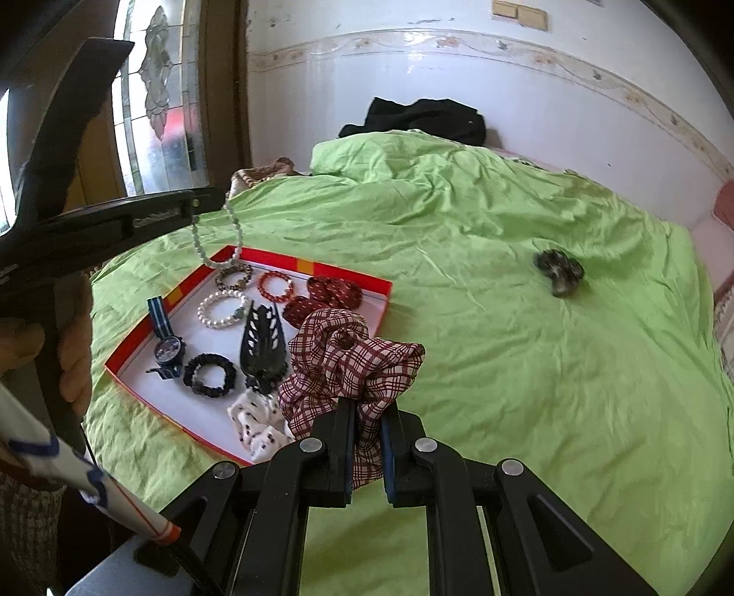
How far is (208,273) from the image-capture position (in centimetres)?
37.1

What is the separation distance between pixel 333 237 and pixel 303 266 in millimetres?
130

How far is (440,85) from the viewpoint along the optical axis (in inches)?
24.73

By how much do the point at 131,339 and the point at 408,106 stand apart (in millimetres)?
881

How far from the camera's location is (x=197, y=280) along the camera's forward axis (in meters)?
0.352

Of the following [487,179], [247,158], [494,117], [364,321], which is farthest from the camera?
[247,158]

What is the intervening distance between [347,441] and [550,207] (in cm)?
59.4

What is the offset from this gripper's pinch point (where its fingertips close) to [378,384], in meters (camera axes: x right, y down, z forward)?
(0.005, -0.012, -0.029)

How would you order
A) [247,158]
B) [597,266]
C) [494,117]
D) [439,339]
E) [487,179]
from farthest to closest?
[247,158]
[494,117]
[487,179]
[597,266]
[439,339]

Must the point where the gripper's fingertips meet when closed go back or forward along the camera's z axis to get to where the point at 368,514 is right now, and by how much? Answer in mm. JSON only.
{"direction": "forward", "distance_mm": 37}

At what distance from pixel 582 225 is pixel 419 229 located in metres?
0.355

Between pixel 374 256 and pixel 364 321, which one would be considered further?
pixel 374 256

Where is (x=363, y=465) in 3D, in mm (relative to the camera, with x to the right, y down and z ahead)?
(0, 64, 109)

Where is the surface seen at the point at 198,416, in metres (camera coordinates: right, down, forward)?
(-0.153, 0.094, 0.220)

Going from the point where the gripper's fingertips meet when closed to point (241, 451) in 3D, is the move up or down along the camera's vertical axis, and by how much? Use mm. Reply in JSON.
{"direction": "down", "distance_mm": 78}

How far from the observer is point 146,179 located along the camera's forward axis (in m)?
0.705

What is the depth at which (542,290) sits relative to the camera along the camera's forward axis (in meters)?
0.406

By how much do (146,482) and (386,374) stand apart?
245 millimetres

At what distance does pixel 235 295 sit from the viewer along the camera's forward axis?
0.344 m

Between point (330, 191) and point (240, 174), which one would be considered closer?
point (330, 191)

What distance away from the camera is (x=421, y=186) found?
558mm

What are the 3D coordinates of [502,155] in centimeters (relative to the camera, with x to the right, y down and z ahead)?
(35.6, -41.0, 56.9)

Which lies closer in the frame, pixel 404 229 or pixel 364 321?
pixel 364 321

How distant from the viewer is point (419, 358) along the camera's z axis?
0.335 feet

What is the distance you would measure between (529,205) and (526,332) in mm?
308

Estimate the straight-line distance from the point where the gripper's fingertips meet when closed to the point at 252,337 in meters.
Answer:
0.167

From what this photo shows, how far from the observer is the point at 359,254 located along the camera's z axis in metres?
0.452
